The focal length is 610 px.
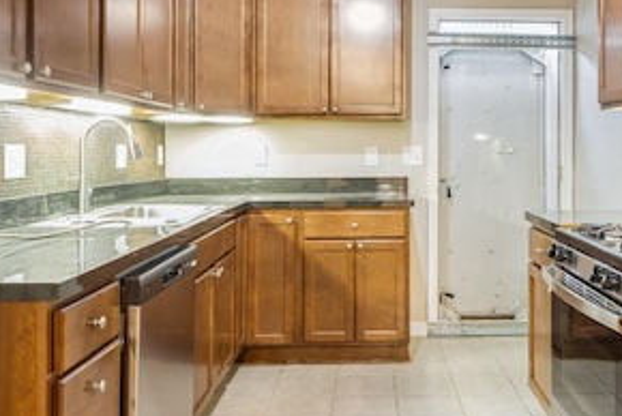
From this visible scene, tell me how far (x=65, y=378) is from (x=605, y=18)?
7.57 ft

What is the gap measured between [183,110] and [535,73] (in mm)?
2219

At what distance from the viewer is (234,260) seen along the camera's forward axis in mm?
3256

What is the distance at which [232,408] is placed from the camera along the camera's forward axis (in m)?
2.98

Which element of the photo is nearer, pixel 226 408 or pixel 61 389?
pixel 61 389

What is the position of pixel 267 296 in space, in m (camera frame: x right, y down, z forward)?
(-0.22, 0.47, 3.44)

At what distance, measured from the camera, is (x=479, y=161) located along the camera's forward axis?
389cm

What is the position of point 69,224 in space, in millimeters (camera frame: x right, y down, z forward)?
(-883, 46, 2444)

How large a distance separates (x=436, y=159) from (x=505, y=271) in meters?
0.88

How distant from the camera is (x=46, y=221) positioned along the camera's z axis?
8.20 ft

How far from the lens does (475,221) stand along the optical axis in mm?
3923

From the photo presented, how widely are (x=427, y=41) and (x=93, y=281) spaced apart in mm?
2748

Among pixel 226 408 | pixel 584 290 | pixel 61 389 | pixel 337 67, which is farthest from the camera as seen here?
pixel 337 67

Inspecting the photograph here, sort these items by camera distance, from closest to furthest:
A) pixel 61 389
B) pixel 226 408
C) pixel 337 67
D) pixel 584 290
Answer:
pixel 61 389
pixel 584 290
pixel 226 408
pixel 337 67

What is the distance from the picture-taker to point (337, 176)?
3.85 meters

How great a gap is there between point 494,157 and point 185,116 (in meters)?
1.94

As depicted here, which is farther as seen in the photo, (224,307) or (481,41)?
(481,41)

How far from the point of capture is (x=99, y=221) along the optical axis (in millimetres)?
2513

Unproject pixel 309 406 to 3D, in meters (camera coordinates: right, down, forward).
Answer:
(0.02, 0.91, 2.96)

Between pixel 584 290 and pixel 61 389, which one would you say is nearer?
pixel 61 389

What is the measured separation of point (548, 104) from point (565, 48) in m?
0.37

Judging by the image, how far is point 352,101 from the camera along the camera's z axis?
3543 millimetres

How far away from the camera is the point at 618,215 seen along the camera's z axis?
2409 mm
